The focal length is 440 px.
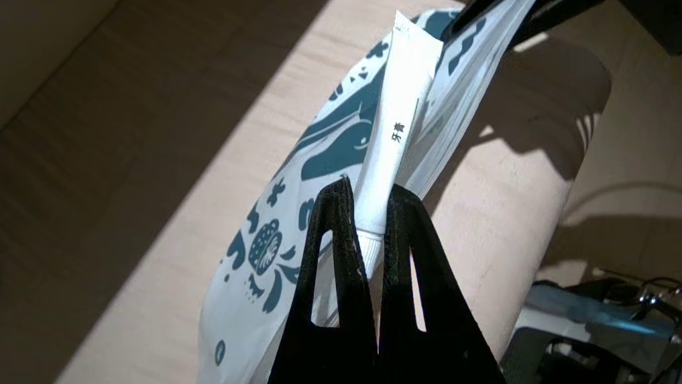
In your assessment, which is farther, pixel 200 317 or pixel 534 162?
pixel 534 162

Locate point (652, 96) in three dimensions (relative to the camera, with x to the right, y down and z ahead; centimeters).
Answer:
(80.9, -24.8, 116.5)

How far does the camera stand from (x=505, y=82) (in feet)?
0.989

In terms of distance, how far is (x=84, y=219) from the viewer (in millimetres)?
270

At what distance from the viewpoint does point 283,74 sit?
1.016 feet

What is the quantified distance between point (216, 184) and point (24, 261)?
12.6cm

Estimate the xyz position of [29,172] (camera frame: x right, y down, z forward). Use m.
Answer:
(-0.208, -0.013, 0.284)

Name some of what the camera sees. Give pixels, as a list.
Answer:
- printed bag [274, 230]

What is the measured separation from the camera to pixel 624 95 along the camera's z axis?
45.91 inches

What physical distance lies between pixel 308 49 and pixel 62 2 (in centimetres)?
17.1

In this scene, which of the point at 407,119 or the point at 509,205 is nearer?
the point at 407,119

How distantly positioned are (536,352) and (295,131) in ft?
2.071

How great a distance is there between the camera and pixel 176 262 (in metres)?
0.258

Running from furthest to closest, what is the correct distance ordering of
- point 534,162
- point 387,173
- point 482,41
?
1. point 534,162
2. point 482,41
3. point 387,173

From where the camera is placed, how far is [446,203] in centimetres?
26.8

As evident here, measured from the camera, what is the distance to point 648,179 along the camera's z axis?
108.1 centimetres

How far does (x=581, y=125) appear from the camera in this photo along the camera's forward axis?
0.967 ft

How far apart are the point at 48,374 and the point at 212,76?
0.212 m
